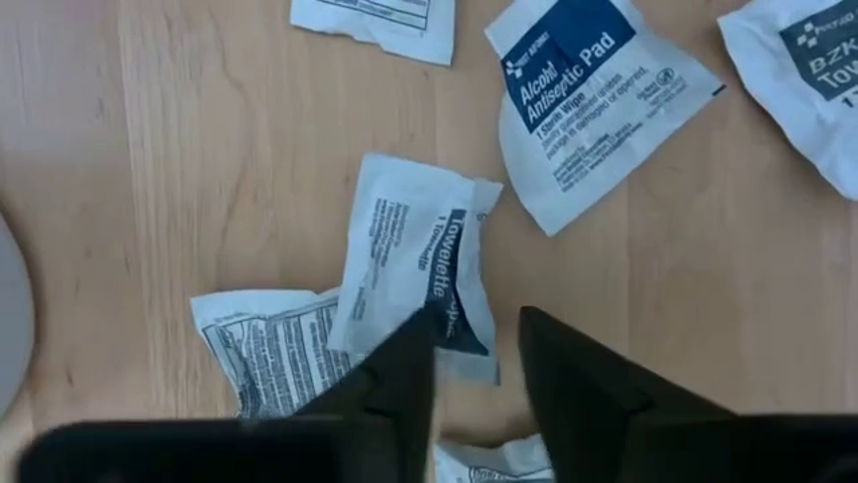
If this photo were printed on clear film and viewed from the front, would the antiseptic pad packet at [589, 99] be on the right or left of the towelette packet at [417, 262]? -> right
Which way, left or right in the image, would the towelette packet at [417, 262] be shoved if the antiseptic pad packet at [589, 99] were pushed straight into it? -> left
